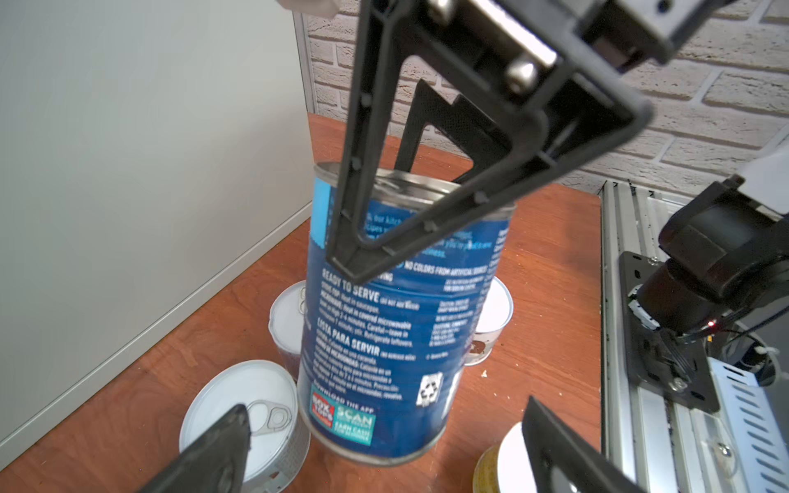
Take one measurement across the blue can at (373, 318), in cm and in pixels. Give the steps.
Actual size ≈ 7.0 cm
Edge pixels: (305, 302), (470, 341)
Size in the image = √((470 - 305)² + (341 - 302)²) = 170 px
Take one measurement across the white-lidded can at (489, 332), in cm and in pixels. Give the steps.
Actual size ≈ 7.6 cm
Edge pixels: (480, 362), (505, 286)
Size in the image = √((505 - 480)² + (362 - 286)²) = 80 px
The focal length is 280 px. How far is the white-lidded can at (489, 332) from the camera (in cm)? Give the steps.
Distance from the camera = focal length · actual size / size in the image = 280 · 7.6 / 80 = 26.6 cm
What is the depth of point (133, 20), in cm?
19.2
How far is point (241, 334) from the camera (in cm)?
29.9
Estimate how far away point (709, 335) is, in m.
0.290
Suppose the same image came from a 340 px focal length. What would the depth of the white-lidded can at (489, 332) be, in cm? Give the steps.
Distance from the camera = focal length · actual size / size in the image = 340 · 7.6 / 80 = 32.3 cm
